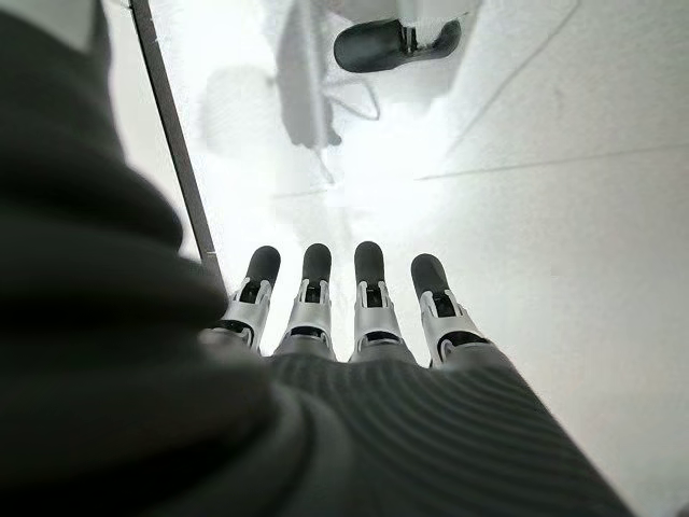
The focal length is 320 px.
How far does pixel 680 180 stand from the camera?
446mm

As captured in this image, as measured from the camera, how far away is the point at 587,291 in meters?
0.536

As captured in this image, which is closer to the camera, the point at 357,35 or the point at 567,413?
the point at 357,35

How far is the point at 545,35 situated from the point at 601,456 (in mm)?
775

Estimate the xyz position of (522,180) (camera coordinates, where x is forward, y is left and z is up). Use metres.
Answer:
(0.503, -0.324, 0.127)

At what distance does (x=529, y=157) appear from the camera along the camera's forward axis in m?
0.490

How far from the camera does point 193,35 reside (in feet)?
1.661

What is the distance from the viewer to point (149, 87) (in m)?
0.475

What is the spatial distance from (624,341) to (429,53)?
0.582 meters

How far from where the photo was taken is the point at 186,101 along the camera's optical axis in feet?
1.786

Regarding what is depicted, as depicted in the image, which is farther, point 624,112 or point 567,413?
point 567,413

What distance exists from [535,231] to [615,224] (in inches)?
4.28

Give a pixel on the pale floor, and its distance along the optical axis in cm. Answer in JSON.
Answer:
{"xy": [559, 214], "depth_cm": 50.7}

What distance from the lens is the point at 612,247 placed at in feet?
1.643

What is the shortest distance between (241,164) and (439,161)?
336mm

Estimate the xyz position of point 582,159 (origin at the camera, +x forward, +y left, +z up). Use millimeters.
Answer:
(474, -397, 151)

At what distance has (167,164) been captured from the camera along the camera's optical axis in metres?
0.516
